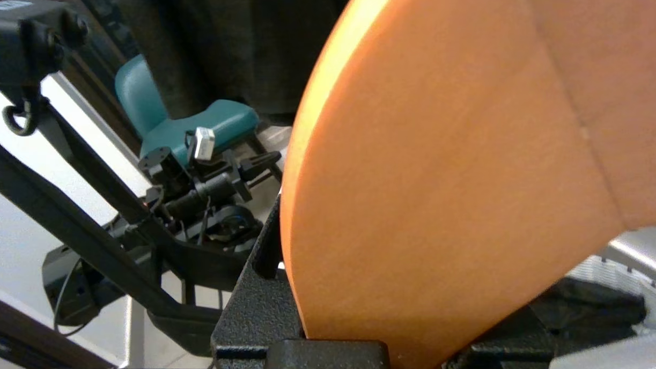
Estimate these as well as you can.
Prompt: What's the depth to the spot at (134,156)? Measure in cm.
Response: 145.0cm

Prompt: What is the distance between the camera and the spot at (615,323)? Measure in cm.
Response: 62.3cm

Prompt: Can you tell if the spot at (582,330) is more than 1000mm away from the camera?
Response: no

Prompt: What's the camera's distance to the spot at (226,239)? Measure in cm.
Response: 63.4cm

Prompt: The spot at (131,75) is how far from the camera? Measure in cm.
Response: 124.6cm

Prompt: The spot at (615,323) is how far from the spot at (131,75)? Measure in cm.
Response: 152.0cm

